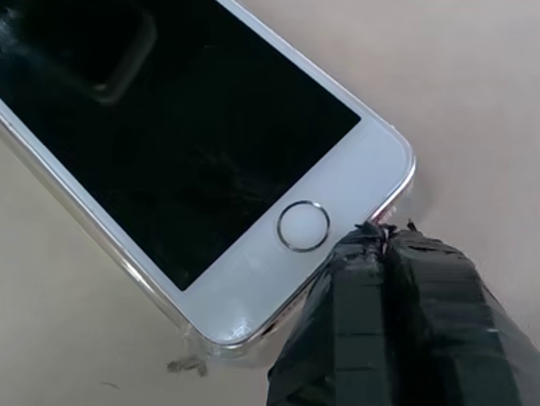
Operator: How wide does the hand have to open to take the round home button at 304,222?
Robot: 0.4 inches
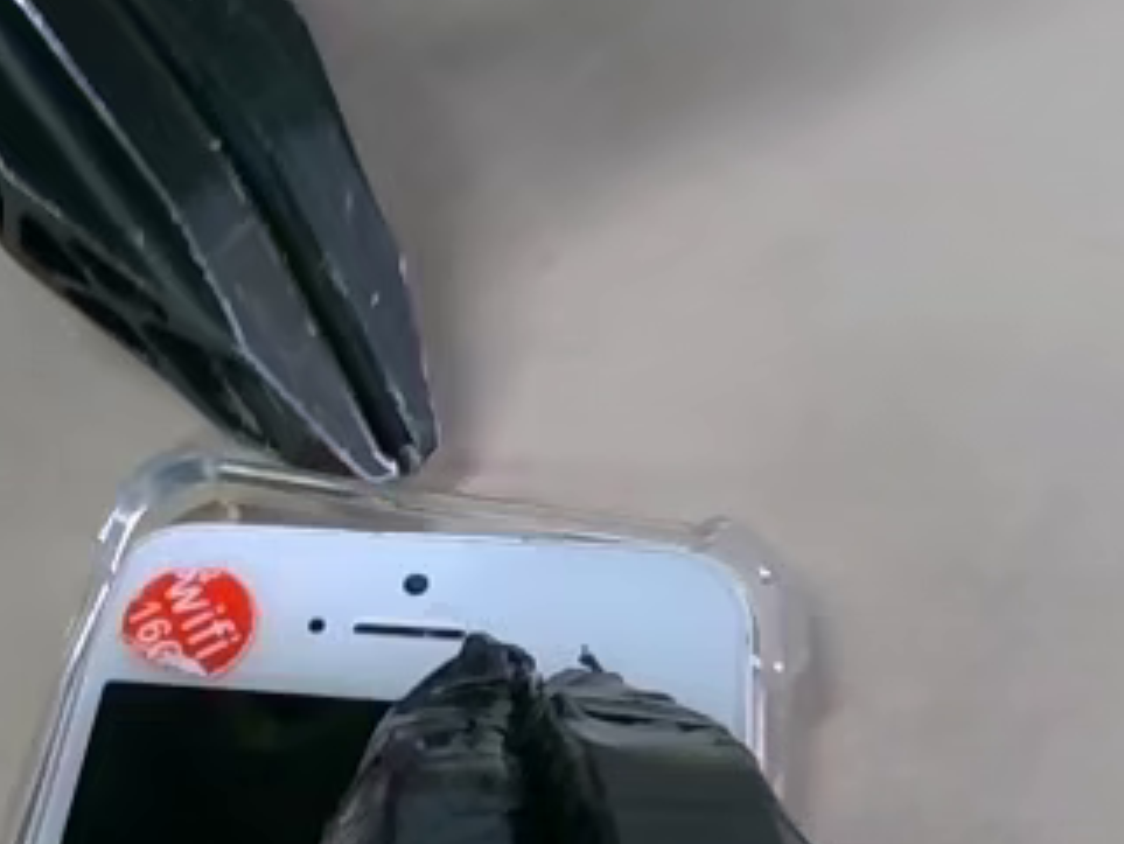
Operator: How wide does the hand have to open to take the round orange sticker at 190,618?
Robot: 0.4 inches
